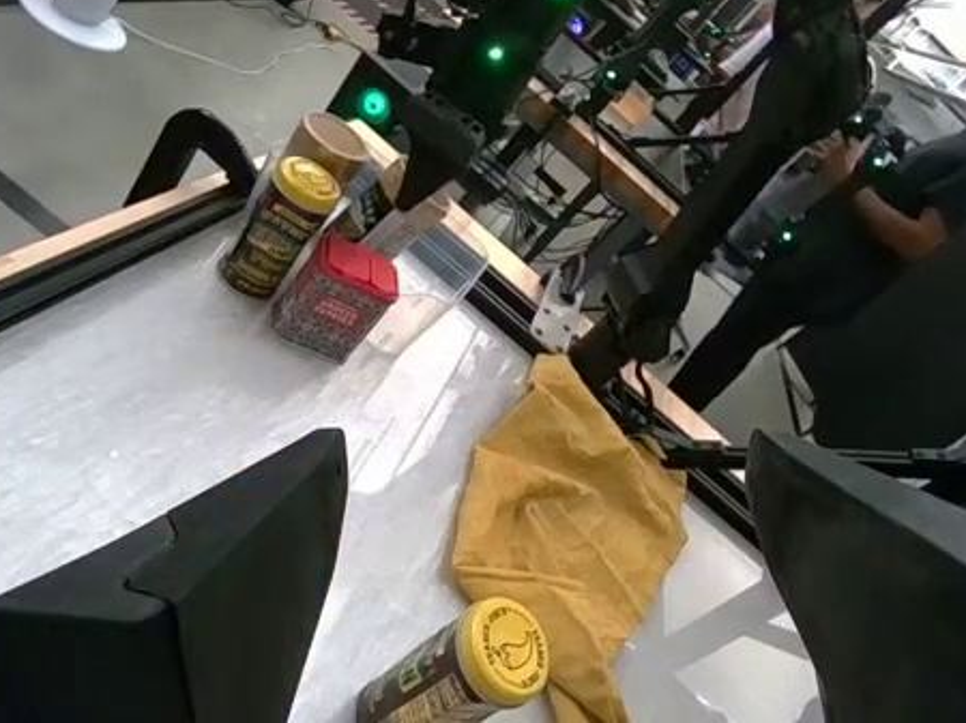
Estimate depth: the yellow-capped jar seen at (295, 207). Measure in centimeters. ~50 centimeters
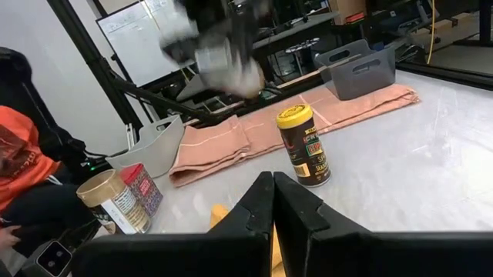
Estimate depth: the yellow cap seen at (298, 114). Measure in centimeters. ~32 centimeters
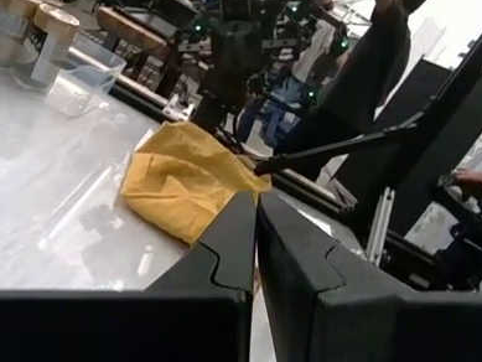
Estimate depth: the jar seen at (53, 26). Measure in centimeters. ~55 centimeters
